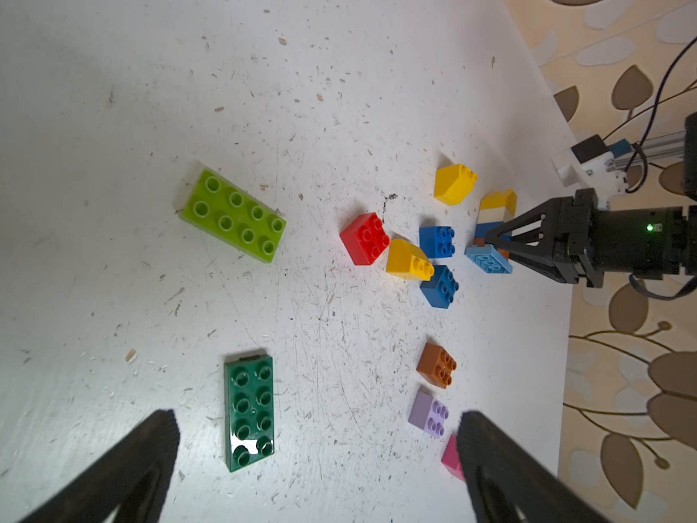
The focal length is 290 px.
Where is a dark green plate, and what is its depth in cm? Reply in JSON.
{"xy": [250, 412], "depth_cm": 19.2}
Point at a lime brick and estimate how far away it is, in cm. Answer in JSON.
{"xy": [233, 215], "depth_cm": 18.6}
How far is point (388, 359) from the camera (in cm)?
28.5
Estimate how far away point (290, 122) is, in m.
0.223
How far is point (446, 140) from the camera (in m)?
0.347
